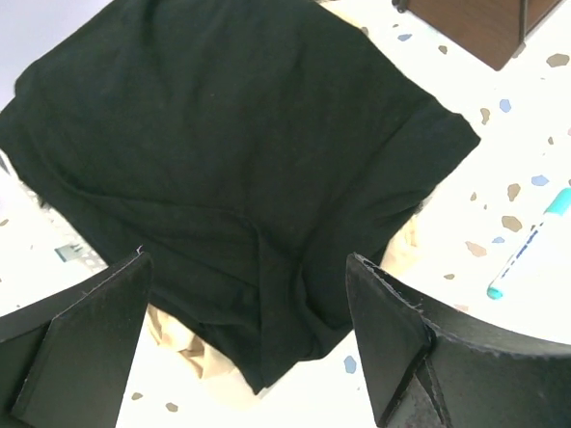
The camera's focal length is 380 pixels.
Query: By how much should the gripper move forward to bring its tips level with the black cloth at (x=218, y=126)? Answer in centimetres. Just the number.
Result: 12.5
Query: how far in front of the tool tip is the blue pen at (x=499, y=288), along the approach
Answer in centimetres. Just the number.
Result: 7.9
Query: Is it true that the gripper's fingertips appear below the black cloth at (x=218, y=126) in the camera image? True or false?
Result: True.
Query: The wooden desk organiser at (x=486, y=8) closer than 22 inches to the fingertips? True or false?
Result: True.
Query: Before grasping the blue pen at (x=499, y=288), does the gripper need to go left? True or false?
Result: False.
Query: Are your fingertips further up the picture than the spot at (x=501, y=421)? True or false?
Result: True.
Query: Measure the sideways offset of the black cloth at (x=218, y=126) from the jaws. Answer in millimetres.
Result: 25 left
